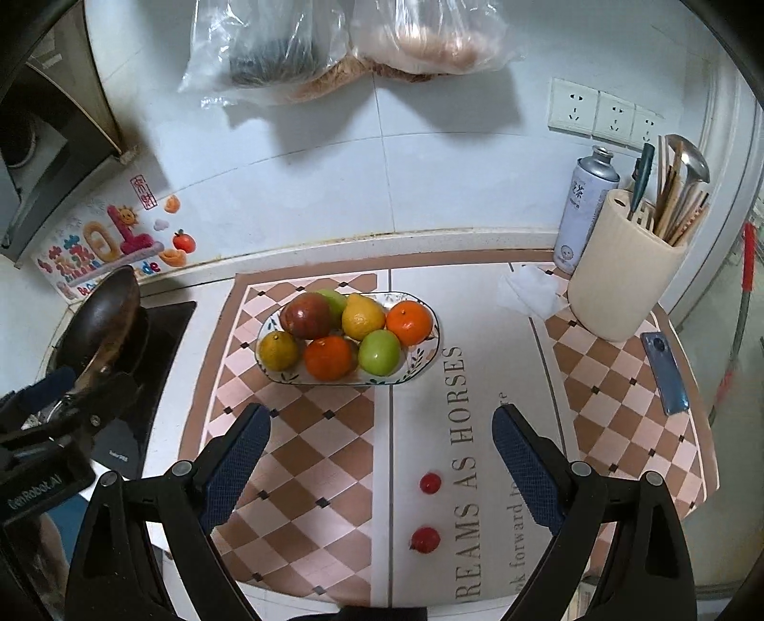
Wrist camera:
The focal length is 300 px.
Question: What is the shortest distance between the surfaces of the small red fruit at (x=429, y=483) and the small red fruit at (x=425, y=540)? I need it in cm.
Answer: 4 cm

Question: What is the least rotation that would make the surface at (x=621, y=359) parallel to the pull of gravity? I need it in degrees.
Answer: 90 deg

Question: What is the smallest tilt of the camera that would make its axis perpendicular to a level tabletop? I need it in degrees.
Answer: 40 deg

